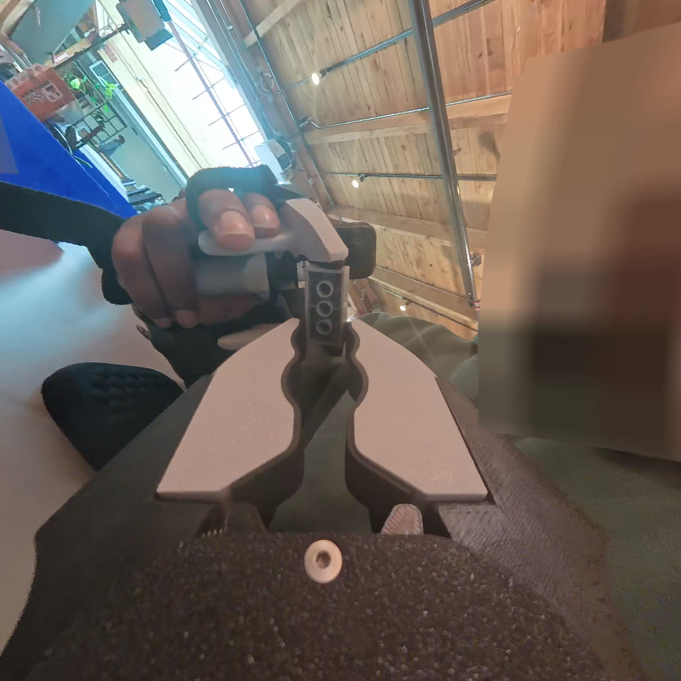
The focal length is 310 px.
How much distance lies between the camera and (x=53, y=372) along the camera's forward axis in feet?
0.72

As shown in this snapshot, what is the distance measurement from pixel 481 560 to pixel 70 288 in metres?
0.47

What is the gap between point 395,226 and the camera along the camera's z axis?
4.42m

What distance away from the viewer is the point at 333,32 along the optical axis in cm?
325.7

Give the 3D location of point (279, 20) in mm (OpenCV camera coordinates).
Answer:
(-650, -3361, 3324)

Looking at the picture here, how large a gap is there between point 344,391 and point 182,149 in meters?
5.99

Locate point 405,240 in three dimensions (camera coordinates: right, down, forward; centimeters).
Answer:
(95.8, -148.7, 472.5)

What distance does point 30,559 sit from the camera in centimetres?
12.1

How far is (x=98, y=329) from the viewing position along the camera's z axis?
340mm

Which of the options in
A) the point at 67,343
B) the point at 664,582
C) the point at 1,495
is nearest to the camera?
the point at 1,495

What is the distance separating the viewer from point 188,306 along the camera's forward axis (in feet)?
0.61

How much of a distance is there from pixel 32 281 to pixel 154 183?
5504mm

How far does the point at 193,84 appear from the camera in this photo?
15.524 ft

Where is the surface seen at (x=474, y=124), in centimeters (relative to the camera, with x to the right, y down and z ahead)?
(105.6, -171.0, 256.5)

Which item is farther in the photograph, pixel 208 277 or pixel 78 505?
pixel 208 277

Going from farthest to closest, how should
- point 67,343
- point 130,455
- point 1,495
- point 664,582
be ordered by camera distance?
1. point 67,343
2. point 664,582
3. point 1,495
4. point 130,455

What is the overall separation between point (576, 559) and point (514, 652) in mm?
23

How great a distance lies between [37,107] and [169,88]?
5.45 metres

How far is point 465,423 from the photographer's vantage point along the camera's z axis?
0.264ft

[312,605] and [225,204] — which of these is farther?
[225,204]

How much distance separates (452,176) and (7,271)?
10.621 feet

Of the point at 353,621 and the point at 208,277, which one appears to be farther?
the point at 208,277

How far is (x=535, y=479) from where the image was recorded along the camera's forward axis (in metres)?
0.07
